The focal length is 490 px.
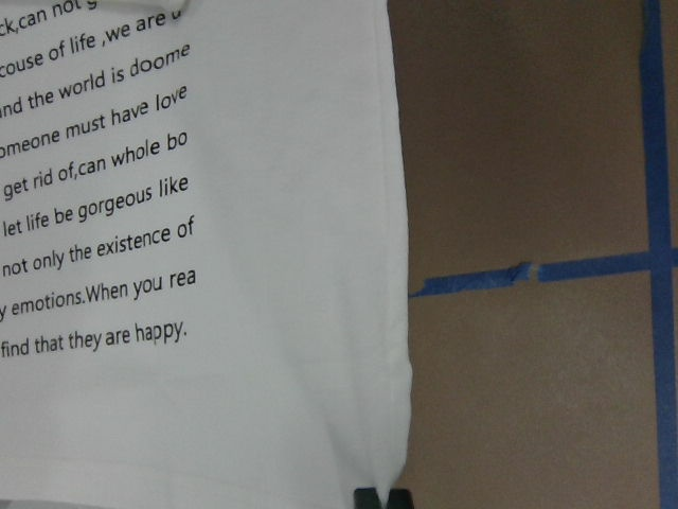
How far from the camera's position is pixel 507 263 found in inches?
10.25

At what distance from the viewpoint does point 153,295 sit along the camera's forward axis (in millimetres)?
234

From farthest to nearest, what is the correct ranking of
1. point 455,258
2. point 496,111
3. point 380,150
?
point 455,258 → point 496,111 → point 380,150

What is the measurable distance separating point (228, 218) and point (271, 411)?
9.2 centimetres

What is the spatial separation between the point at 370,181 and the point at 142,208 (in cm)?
11.0

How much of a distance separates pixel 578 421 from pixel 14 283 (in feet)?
1.000

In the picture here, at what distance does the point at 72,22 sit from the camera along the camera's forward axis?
239mm

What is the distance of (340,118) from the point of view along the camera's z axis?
0.224 metres

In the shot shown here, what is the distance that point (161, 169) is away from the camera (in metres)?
0.234

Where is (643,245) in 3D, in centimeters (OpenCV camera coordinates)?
(15.1, -0.4, 24.4)

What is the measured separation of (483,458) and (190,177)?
0.730 feet

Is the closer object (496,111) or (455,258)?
(496,111)

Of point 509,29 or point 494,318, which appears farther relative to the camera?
point 494,318

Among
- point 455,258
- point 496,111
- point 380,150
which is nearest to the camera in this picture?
point 380,150

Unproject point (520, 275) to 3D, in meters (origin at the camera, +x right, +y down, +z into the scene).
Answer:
(0.096, 0.012, 0.260)

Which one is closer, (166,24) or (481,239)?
(166,24)

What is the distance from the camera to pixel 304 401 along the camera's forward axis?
0.222m

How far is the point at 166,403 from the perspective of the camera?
23.4 cm

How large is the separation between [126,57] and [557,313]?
9.93 inches

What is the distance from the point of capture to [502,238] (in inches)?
10.18

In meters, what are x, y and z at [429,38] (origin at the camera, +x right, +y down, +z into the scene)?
(0.044, -0.106, 0.242)

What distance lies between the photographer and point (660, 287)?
24.5 cm

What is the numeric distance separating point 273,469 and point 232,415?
0.031m
